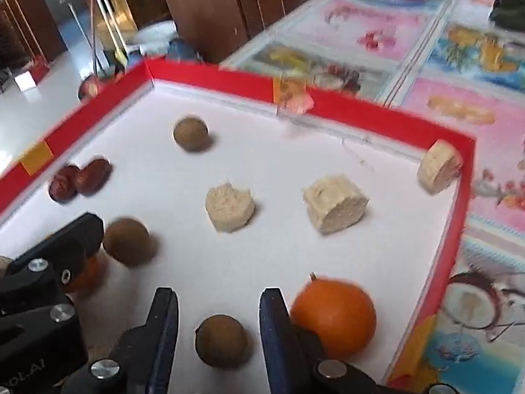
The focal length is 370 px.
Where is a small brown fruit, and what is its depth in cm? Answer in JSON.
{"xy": [190, 131], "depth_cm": 22.9}
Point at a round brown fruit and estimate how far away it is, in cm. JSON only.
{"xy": [127, 239], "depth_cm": 17.7}
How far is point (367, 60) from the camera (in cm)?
29.7
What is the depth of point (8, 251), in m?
0.218
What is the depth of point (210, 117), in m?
0.266
